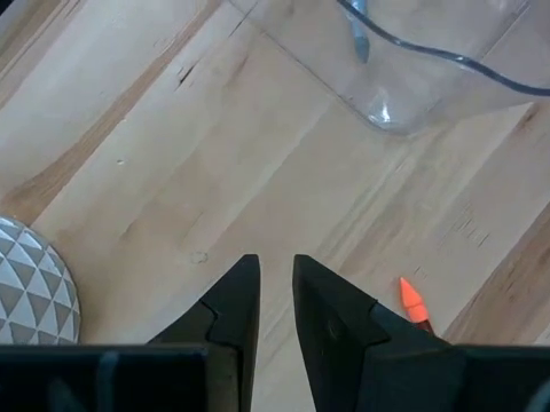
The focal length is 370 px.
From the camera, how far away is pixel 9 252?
0.16 meters

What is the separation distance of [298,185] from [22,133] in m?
0.16

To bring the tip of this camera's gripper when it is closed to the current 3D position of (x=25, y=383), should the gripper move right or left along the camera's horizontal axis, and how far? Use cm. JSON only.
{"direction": "left", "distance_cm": 2.6}

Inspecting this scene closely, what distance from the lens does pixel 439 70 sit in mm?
225

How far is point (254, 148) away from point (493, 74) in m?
0.15

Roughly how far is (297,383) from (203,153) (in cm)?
14.2

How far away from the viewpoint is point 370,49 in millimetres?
222

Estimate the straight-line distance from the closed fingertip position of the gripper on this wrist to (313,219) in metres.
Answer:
0.11

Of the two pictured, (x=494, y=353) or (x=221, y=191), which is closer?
(x=494, y=353)

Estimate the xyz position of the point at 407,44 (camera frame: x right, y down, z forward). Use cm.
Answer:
(7.7, -9.5, 22.4)

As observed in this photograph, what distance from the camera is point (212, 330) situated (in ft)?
0.20

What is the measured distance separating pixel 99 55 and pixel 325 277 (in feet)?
0.65

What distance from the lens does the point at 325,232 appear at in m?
0.22

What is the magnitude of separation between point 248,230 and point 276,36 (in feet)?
0.38

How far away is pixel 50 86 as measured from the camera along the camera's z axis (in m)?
0.21

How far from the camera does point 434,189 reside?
22.2 centimetres

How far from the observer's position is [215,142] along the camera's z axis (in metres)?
0.21

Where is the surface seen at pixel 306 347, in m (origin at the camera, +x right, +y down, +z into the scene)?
(0.007, 0.034, 0.090)

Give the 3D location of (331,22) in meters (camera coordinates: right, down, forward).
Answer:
(0.033, -0.108, 0.221)

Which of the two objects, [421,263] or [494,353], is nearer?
[494,353]

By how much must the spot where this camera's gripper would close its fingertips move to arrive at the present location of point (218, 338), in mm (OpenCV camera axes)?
(-11, 2, -50)

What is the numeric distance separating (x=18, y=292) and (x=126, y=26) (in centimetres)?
15.7

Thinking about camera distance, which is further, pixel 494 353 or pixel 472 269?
pixel 472 269

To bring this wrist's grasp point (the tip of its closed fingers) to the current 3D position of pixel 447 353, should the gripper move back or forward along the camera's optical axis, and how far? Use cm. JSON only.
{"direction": "back", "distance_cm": 6.8}

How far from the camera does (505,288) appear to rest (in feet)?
0.73
